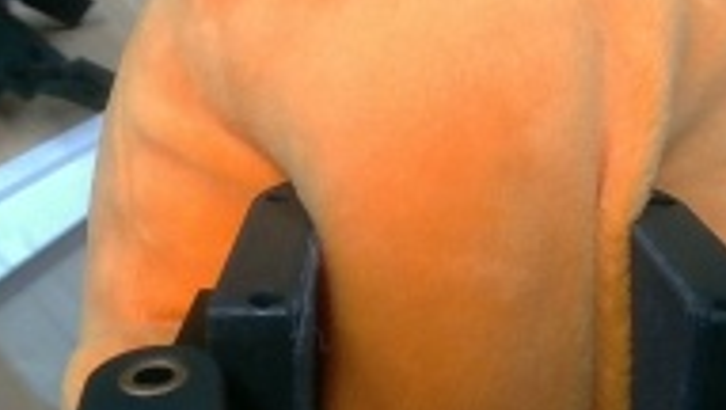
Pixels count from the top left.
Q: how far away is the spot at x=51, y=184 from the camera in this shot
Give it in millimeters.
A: 427
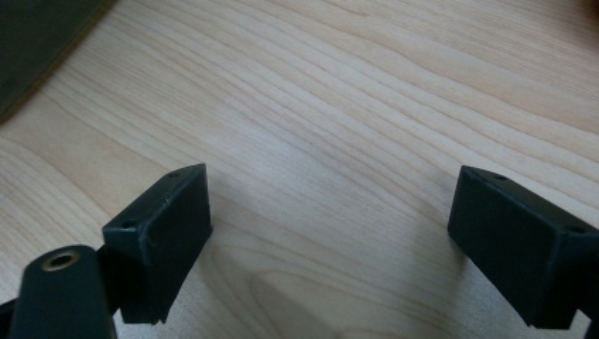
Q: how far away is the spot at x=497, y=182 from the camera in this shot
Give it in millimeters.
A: 75
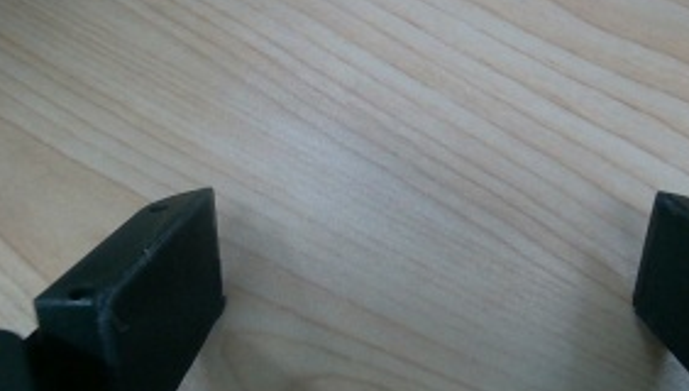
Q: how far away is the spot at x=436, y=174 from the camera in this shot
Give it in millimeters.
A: 113
